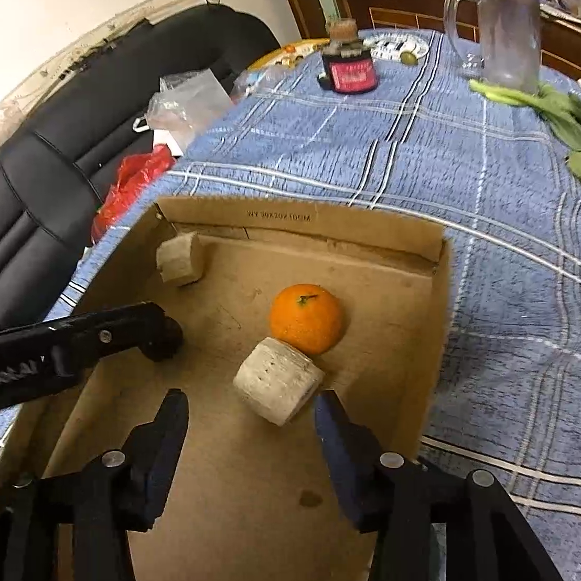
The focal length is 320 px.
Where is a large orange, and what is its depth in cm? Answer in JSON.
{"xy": [308, 319], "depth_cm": 14.8}
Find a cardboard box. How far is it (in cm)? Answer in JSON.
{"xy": [238, 556], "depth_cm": 12.4}
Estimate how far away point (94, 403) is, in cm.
19.5
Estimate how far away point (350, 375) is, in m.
0.155
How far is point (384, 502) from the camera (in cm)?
6.3
